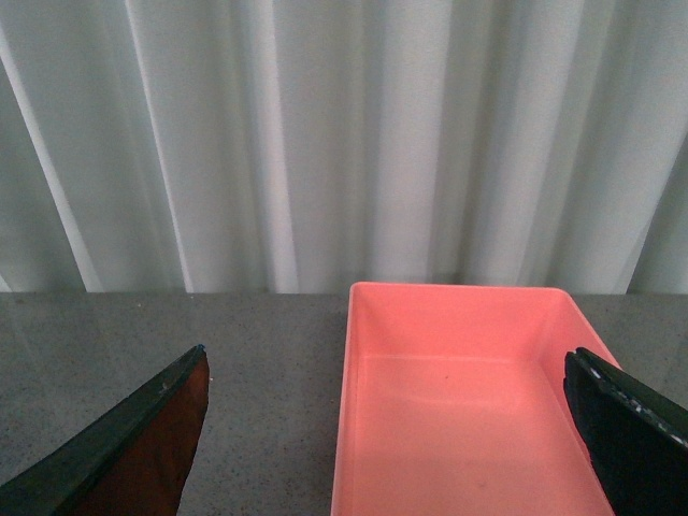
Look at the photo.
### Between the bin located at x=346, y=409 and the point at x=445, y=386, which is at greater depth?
the point at x=445, y=386

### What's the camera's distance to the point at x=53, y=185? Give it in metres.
0.579 metres

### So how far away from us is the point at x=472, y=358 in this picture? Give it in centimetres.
54.1 centimetres

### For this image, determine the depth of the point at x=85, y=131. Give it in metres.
0.566 metres

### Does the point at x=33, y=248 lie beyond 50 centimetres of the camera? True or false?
true

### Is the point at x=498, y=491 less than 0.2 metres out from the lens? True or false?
false

